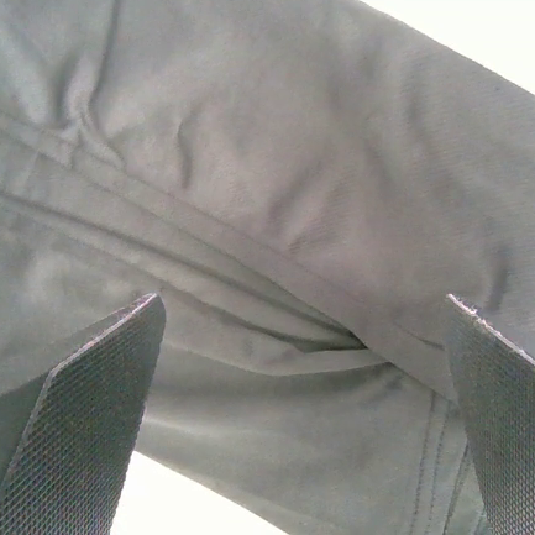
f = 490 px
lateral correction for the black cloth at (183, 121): left
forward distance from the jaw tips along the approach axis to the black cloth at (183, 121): 9 cm
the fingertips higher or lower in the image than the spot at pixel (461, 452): higher
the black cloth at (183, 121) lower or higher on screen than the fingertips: higher
